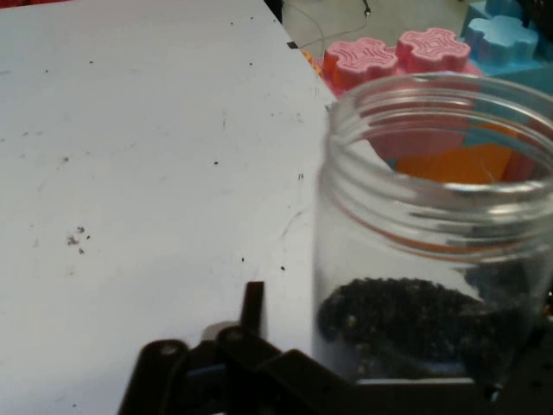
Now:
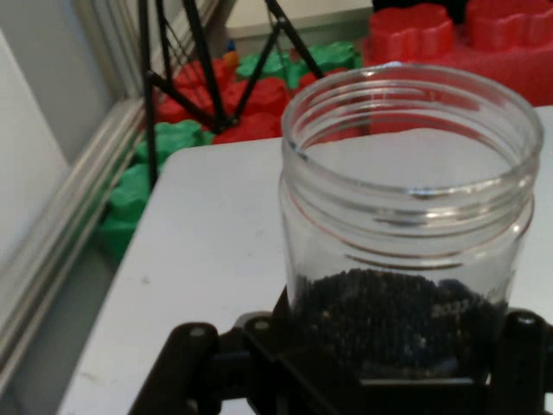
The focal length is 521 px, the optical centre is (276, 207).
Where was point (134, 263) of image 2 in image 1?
out of view
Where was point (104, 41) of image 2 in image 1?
out of view
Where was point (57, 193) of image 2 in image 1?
out of view
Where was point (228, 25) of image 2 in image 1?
out of view
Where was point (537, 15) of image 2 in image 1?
out of view
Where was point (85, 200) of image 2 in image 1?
out of view
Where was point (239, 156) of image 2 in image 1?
out of view
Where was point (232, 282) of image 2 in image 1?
out of view
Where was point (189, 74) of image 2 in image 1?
out of view
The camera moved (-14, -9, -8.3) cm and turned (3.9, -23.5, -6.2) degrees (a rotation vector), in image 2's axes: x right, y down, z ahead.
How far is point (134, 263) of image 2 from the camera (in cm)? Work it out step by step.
Match in image 1: out of view, so can't triangulate
Depth ≈ 63.8 cm
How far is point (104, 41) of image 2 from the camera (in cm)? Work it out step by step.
Match in image 1: out of view, so can't triangulate
Depth ≈ 103.5 cm
